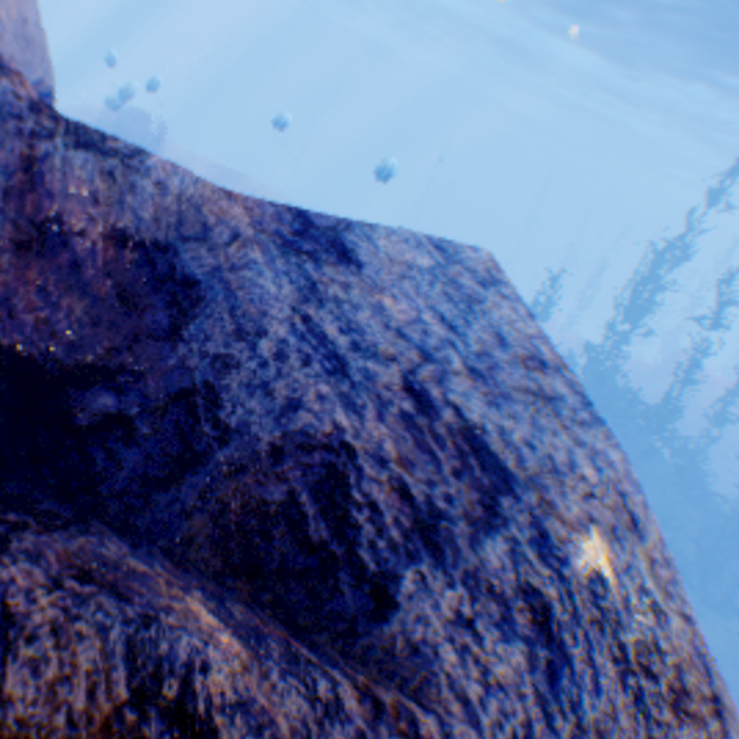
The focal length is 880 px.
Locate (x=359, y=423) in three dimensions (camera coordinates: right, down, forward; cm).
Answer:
(-5, 15, 255)

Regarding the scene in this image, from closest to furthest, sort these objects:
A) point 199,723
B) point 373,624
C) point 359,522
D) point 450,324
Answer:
point 199,723 < point 373,624 < point 359,522 < point 450,324

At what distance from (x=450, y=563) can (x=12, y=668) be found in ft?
3.69

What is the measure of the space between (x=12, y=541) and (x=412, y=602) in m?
0.96

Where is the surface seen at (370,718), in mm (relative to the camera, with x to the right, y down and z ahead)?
(-15, 742, 1952)

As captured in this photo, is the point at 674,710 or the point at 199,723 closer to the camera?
the point at 199,723

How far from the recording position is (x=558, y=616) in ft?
7.78

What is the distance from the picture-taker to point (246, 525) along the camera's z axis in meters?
2.36

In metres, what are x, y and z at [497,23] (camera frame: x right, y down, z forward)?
(5.38, -15.47, 39.80)

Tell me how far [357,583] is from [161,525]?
1.80 ft

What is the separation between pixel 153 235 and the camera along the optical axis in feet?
9.95

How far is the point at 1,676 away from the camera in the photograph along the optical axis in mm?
1614

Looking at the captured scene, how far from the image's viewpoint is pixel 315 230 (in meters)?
3.29

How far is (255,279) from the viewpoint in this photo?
2.90 meters

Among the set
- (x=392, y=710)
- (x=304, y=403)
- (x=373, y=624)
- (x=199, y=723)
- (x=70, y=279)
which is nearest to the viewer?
(x=199, y=723)

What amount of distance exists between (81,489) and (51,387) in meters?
0.40

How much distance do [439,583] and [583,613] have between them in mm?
413

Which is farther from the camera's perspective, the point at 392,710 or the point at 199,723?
the point at 392,710

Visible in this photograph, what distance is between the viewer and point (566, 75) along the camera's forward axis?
45967 millimetres

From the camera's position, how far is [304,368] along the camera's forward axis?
104 inches

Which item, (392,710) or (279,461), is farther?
(279,461)

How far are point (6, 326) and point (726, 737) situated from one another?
232 centimetres

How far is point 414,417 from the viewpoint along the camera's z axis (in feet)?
8.73
